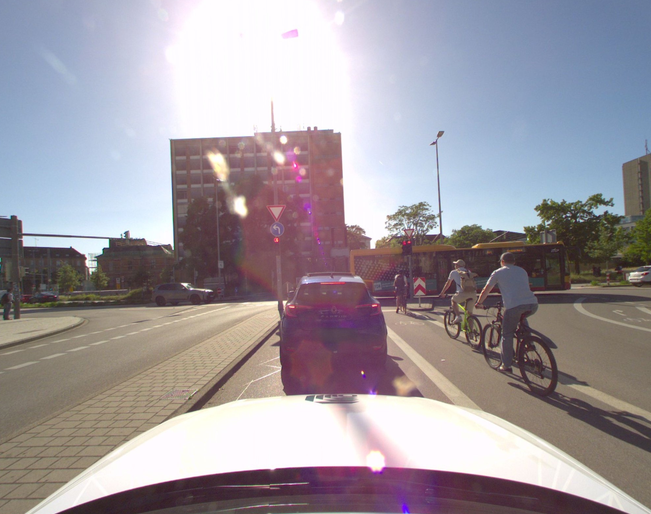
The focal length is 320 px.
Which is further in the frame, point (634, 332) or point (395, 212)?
point (395, 212)

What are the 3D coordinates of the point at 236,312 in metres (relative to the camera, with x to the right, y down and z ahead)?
(-4.25, 2.62, 15.04)

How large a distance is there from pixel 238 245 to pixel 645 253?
5991cm

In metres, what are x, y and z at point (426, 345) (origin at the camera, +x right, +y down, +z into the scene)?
(2.15, 1.88, 6.68)

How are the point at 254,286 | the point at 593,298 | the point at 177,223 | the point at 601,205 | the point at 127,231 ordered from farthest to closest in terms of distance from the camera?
the point at 177,223
the point at 254,286
the point at 601,205
the point at 127,231
the point at 593,298

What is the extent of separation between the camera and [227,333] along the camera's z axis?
26.4 ft

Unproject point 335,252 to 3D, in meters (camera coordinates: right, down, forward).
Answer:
(1.87, -0.66, 58.21)

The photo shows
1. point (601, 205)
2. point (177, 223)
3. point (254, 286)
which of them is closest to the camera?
point (601, 205)

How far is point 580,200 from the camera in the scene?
154ft

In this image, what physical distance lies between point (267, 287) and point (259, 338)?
47838mm

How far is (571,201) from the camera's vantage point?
159 ft

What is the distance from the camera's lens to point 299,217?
56.6 metres

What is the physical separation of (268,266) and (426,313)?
138ft

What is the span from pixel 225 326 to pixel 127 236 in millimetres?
22293

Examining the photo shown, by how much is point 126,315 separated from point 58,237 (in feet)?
32.4

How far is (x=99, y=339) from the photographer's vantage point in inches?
358

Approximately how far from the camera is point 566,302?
13.6 m

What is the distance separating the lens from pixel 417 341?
7018 millimetres

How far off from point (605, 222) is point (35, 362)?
5625 centimetres

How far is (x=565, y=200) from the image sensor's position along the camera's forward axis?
44.8 meters

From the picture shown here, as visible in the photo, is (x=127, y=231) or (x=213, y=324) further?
(x=127, y=231)

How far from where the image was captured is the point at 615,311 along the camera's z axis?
36.2 ft

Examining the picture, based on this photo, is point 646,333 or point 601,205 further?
point 601,205
